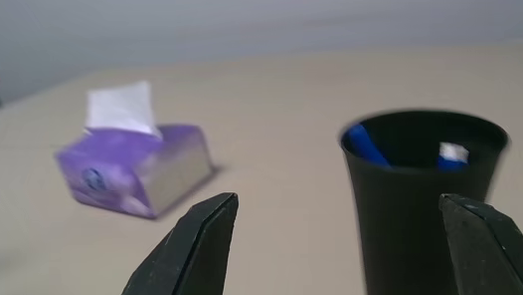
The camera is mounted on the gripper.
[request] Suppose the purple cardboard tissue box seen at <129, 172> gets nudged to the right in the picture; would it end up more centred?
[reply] yes
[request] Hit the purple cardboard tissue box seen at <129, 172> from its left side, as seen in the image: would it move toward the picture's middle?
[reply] yes
